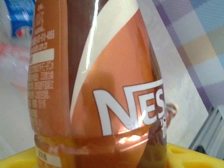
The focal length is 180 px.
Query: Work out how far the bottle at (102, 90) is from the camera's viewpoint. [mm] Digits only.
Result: 54
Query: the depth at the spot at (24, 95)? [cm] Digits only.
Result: 25
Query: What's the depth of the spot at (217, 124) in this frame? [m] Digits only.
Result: 0.61
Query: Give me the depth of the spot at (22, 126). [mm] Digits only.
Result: 240
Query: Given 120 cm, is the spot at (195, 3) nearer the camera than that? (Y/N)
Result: Y.
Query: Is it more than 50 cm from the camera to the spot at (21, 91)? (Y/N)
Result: N.
